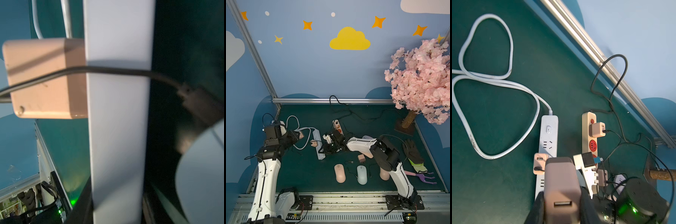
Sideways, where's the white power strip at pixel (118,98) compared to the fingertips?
1 mm right
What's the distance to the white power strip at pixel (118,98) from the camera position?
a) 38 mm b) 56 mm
b
